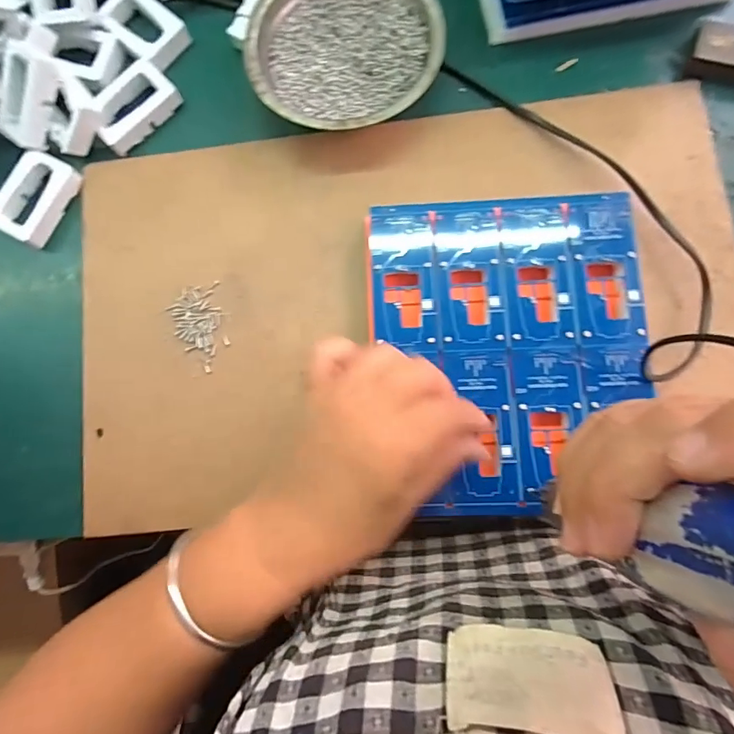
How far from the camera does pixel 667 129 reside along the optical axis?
12.59 inches

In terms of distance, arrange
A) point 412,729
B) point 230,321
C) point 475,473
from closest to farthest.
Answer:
1. point 412,729
2. point 475,473
3. point 230,321

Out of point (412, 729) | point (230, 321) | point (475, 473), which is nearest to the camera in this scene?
point (412, 729)

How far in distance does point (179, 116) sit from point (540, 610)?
0.387m

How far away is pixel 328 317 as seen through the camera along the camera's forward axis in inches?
12.08

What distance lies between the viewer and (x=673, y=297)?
306mm

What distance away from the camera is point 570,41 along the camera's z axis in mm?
334

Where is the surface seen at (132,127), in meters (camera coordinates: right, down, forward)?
(-0.169, -0.173, 0.318)

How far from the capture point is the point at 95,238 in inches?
12.28

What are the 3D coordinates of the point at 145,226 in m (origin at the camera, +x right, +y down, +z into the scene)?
(-0.155, -0.099, 0.313)

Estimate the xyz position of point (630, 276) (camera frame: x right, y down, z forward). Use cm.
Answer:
(15.9, -5.6, 29.1)

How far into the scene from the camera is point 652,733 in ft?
0.549

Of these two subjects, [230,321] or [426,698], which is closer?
[426,698]

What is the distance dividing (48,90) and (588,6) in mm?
374

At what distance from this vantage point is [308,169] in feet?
1.048

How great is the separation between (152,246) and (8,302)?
11.8 centimetres

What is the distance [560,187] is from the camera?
1.034 ft

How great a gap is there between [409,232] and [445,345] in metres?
0.076

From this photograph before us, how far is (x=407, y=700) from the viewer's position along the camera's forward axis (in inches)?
6.91

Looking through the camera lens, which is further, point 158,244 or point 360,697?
point 158,244

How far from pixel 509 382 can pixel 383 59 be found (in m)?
0.232

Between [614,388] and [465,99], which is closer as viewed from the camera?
[614,388]

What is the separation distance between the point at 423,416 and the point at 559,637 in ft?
0.330
